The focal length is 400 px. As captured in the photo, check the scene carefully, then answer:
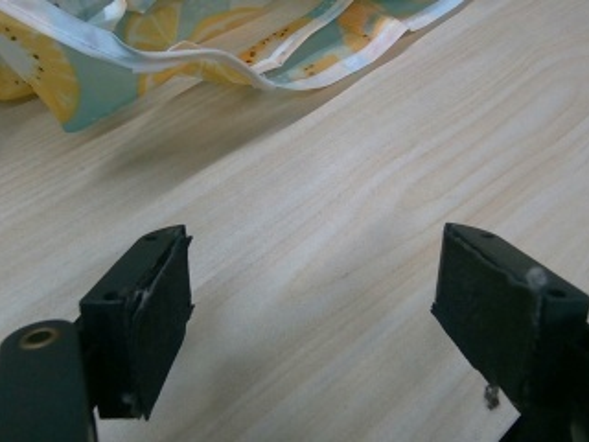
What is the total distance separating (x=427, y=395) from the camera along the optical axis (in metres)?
0.112

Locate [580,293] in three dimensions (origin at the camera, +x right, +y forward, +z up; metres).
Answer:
(0.047, 0.067, -0.012)

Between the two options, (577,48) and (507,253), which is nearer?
(507,253)

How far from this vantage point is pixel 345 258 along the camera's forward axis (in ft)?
0.415

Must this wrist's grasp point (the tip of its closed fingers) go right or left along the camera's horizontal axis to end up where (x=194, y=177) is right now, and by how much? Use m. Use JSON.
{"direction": "left", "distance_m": 0.040}

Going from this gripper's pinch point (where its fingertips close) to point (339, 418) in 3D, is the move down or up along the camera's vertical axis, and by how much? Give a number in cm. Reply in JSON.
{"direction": "down", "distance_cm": 4.5}

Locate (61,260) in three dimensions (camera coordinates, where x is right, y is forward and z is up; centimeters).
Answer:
(-7.0, 11.7, -1.2)

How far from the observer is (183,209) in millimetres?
128

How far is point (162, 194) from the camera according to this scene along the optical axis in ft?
0.426

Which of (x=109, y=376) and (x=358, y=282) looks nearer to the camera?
(x=109, y=376)

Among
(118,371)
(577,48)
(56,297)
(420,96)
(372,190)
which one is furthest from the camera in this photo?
(577,48)

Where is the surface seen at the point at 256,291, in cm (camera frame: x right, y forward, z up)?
(-1.1, 11.9, -2.1)

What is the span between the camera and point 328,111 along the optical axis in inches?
5.96

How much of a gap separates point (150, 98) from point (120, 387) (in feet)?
0.368

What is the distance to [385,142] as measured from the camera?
0.148 meters

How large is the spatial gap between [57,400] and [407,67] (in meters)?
0.164

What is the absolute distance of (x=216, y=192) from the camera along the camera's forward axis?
0.132 metres

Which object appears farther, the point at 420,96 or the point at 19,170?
the point at 420,96

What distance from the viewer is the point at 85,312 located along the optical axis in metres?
0.062

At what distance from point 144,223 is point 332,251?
0.060 metres

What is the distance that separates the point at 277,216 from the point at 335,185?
2.4 cm

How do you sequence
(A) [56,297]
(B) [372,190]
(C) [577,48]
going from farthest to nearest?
(C) [577,48], (B) [372,190], (A) [56,297]

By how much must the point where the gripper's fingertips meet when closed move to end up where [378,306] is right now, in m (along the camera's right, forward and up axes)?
(0.019, 0.007, -0.018)

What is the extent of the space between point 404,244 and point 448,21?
0.115 metres

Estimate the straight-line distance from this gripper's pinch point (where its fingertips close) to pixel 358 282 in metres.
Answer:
0.020

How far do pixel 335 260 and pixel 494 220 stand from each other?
58 millimetres

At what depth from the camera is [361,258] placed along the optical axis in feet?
0.417
